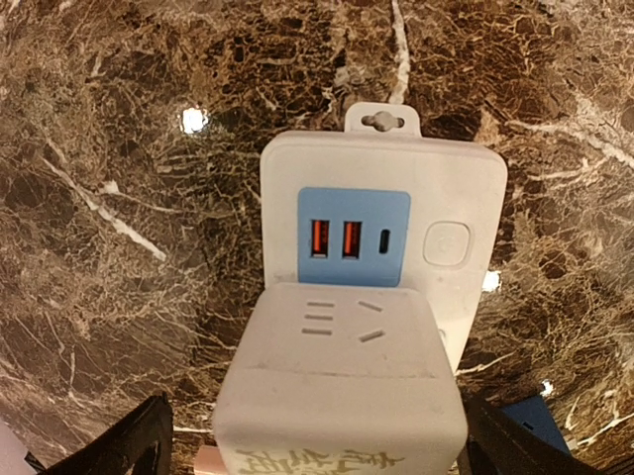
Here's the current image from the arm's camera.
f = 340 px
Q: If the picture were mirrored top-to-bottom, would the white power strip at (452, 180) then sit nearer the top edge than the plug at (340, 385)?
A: no
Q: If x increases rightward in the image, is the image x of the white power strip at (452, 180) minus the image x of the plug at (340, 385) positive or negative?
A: positive
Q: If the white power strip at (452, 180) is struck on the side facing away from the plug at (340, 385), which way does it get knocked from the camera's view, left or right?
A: left
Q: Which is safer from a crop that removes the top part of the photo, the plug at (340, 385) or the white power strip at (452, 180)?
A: the plug
